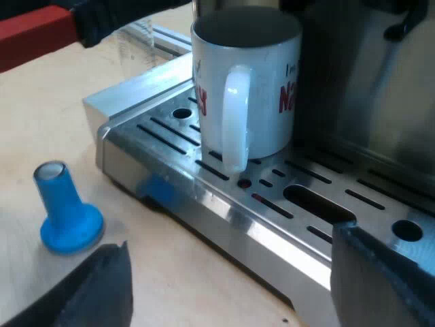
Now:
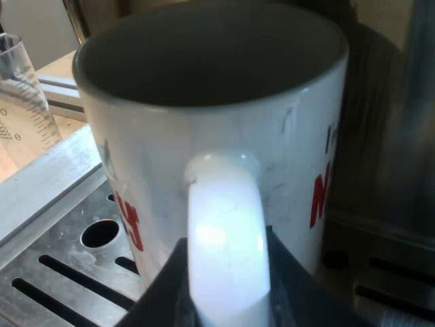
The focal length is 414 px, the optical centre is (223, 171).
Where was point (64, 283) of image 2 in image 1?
[163, 130]
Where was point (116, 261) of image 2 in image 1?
[190, 126]
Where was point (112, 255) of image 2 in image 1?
[187, 123]
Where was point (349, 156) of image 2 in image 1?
[316, 92]
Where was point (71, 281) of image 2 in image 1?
[166, 129]
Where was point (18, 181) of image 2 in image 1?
[135, 82]
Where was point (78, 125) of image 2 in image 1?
[163, 61]
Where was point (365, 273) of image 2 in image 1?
[310, 150]
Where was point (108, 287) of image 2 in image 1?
[185, 135]
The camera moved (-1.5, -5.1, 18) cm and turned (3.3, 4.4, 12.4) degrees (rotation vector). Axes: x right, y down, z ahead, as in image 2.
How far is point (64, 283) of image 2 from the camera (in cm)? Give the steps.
Same point in image 1: (163, 130)
Lens distortion: small
With the camera's turn undone = (163, 130) rotated by (-3.3, -4.4, -12.4) degrees = (126, 171)
Disparity in y = 171 - 283 = -112 px
Pixels from centre = 171 - 171 = 0 px
Depth = (focal length * move down - pixels from centre * move ahead) / disparity = (414 * (-5.1) - 0 * 18) / (-112) = (-2111.4 - 0) / (-112) = -2111.4 / (-112) = 18.9 cm
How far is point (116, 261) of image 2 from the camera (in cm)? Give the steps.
Same point in image 1: (190, 126)
Lens distortion: small
With the camera's turn undone = (190, 126) rotated by (-3.3, -4.4, -12.4) degrees = (152, 161)
Disparity in y = 161 - 261 = -100 px
Pixels from centre = 161 - 171 = -10 px
Depth = (focal length * move down - pixels from centre * move ahead) / disparity = (414 * (-5.1) - (-10) * 18) / (-100) = (-2111.4 - (-180)) / (-100) = -1931.4 / (-100) = 19.3 cm
